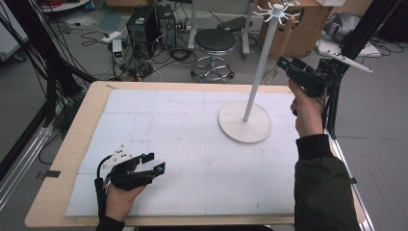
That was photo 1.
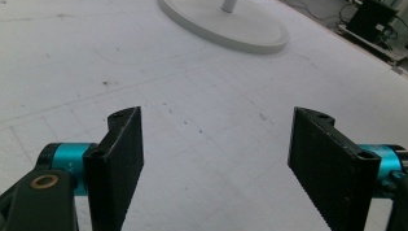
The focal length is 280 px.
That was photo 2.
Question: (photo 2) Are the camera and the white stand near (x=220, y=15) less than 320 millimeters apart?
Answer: no

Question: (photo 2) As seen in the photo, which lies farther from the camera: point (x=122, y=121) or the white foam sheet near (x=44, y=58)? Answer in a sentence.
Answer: Of the pair point (x=122, y=121) and the white foam sheet near (x=44, y=58), the one farther out is the white foam sheet near (x=44, y=58).

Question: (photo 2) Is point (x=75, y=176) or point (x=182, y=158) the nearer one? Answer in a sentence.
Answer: The nearer to the camera, of point (x=75, y=176) and point (x=182, y=158), is point (x=75, y=176).

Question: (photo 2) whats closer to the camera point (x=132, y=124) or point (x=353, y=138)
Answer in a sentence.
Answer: Comparing point (x=132, y=124) with point (x=353, y=138), the nearer to the camera is point (x=132, y=124).

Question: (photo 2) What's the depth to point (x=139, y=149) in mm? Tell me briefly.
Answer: The depth of point (x=139, y=149) is 100 millimeters.

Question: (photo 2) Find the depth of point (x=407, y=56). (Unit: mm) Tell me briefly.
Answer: The z-distance from the camera to point (x=407, y=56) is 2962 millimeters.

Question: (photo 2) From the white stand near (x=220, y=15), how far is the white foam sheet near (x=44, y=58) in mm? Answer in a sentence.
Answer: The 3D distance between the white stand near (x=220, y=15) and the white foam sheet near (x=44, y=58) comes to 259 millimeters.

